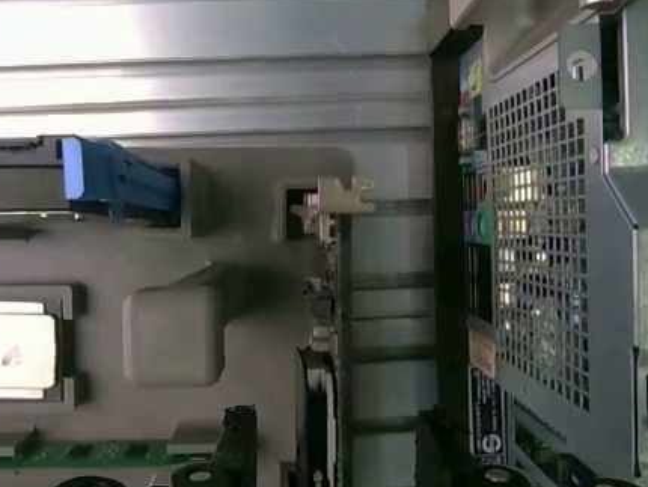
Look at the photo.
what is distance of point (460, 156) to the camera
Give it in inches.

~12.0 inches

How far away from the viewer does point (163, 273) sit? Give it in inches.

~12.4 inches

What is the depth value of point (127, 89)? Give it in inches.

~12.5 inches

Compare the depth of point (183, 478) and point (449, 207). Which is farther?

point (449, 207)

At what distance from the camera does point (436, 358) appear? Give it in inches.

~12.4 inches

